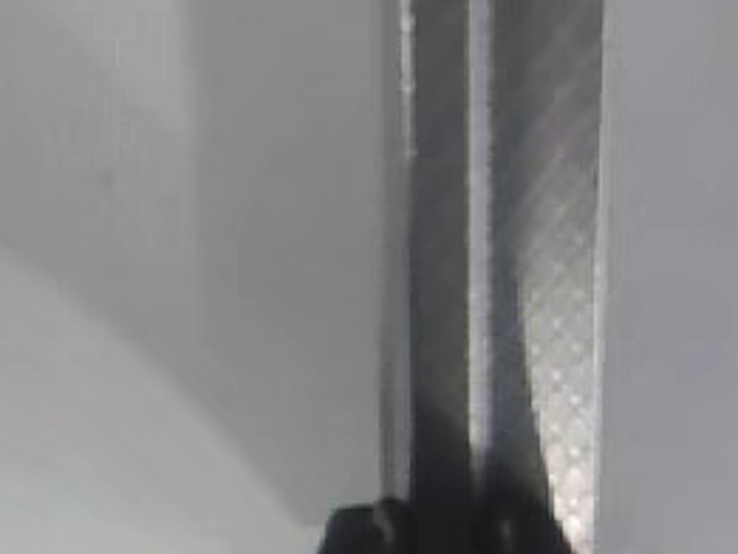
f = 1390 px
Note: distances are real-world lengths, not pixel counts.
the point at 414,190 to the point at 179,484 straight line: 0.035 meters
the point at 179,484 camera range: 0.125 meters
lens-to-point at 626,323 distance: 0.122 meters
